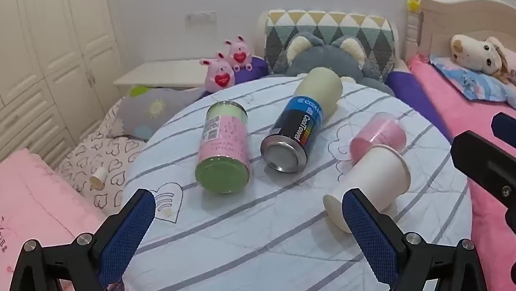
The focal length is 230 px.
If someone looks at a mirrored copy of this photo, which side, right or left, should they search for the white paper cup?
Left
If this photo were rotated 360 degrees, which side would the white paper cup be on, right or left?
Right
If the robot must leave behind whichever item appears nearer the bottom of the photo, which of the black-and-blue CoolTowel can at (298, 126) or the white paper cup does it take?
The black-and-blue CoolTowel can
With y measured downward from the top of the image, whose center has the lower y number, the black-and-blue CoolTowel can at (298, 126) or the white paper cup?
The black-and-blue CoolTowel can
